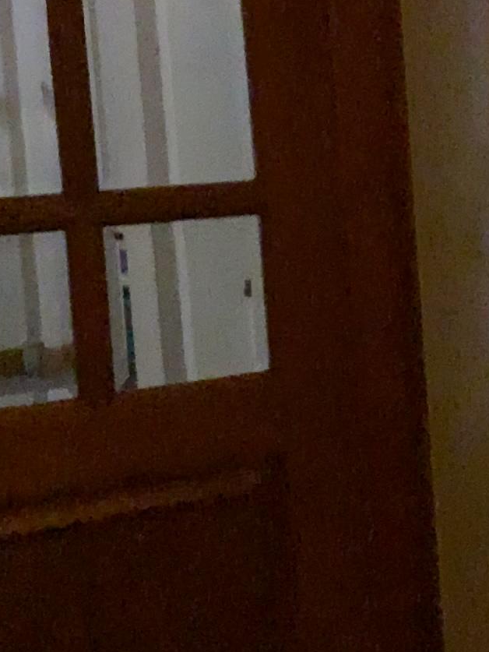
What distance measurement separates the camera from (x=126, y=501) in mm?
2357

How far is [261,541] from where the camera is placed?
96.8 inches

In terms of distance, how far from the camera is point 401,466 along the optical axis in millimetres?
2493

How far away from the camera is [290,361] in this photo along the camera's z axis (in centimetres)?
243

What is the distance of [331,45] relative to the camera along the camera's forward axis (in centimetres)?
237

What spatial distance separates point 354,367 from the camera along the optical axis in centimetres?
246

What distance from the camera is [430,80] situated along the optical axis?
2301 mm

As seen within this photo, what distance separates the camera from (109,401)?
91.7 inches

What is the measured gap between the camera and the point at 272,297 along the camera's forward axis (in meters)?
2.40
